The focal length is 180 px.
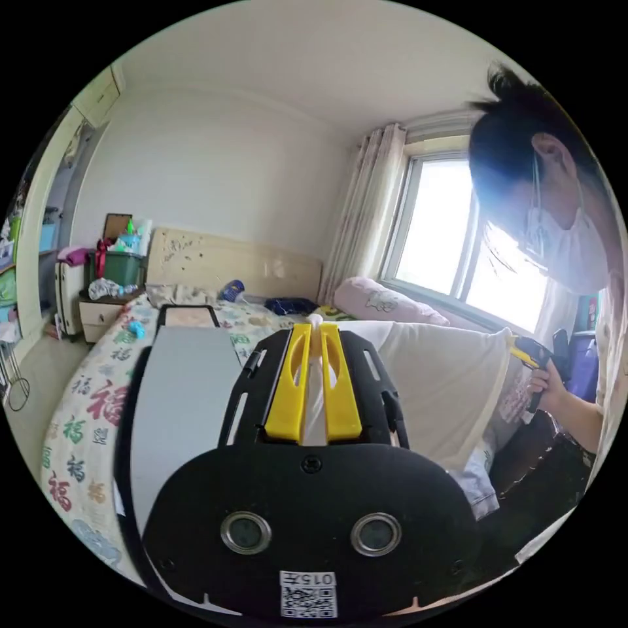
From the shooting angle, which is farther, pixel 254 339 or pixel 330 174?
pixel 330 174

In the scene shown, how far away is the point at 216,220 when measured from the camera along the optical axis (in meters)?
1.960

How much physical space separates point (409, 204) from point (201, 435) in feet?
9.041

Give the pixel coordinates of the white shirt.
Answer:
[437, 385]

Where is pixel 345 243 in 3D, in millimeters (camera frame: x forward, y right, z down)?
(2263, 345, -1005)

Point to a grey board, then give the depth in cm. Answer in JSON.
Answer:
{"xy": [179, 392], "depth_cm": 68.8}

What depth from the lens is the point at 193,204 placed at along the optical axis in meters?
1.730

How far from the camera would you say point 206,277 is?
205.3 centimetres

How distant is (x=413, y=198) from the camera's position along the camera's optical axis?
69.68 inches

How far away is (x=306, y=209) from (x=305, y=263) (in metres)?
0.836

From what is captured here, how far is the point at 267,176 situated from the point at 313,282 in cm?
175.0

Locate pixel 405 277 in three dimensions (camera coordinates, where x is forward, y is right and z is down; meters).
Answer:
(2.051, 1.053, -0.529)

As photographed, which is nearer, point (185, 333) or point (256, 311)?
point (185, 333)

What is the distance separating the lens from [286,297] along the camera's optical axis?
260.3 cm

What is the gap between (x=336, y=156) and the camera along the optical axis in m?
2.236

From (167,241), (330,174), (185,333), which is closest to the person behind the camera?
(185,333)

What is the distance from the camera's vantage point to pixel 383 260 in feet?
7.235

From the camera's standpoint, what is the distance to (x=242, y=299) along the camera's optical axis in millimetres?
2270

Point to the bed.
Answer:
[86, 405]

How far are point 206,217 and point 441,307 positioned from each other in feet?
9.581
